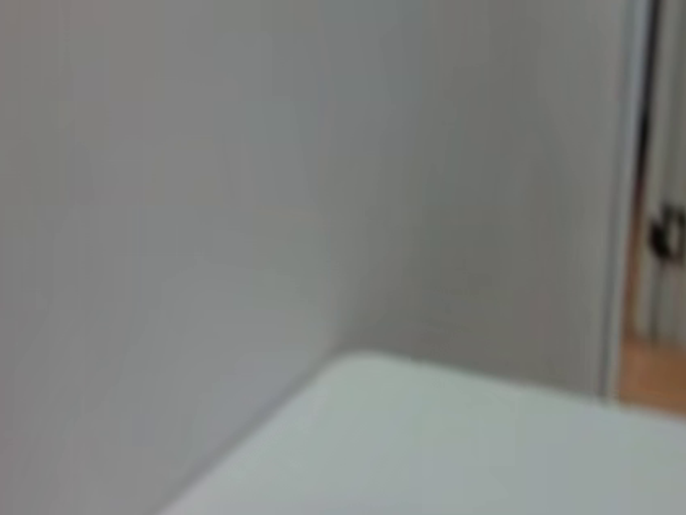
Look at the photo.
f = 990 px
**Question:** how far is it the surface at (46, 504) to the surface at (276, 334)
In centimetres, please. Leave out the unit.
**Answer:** 19.4

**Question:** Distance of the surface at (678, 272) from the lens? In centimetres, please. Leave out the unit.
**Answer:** 209.7

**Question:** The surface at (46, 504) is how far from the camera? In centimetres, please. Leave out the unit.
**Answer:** 46.0

